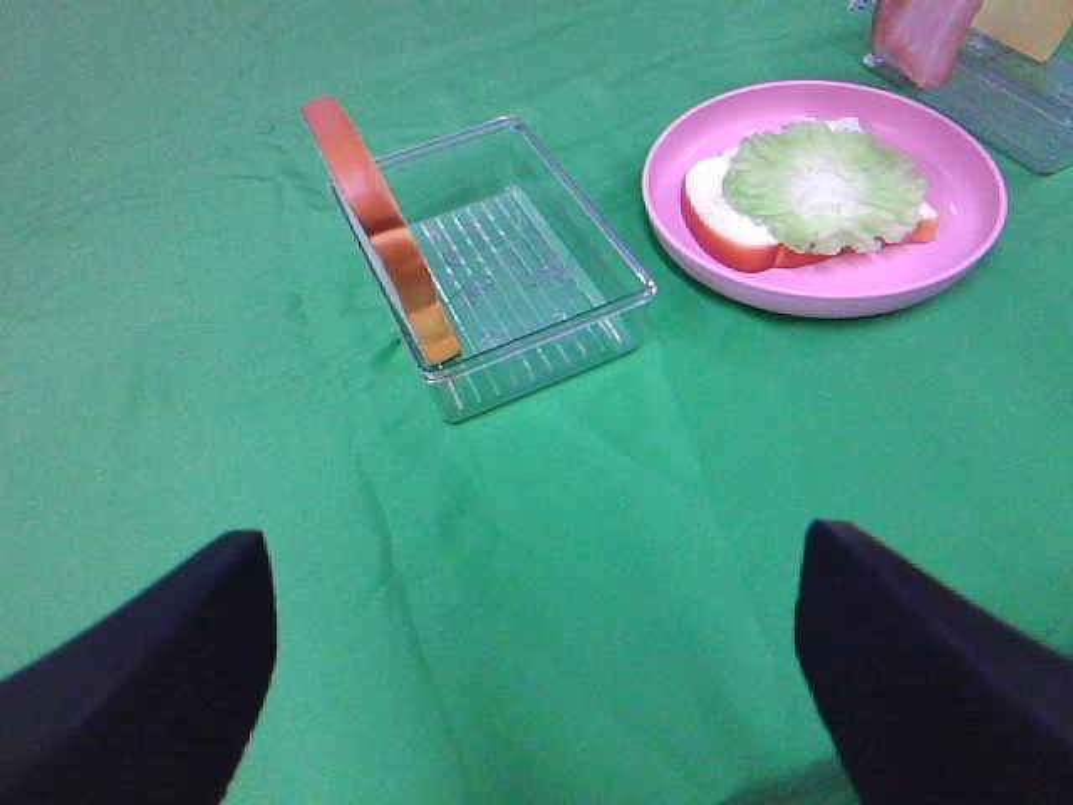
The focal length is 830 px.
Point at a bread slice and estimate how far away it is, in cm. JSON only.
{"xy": [740, 242], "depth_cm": 48.5}
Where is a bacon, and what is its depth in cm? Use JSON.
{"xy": [917, 34], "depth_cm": 57.1}
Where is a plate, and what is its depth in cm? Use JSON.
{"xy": [884, 280], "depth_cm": 48.4}
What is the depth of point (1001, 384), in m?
0.435
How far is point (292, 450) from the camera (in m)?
0.444
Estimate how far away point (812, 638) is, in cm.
11.6
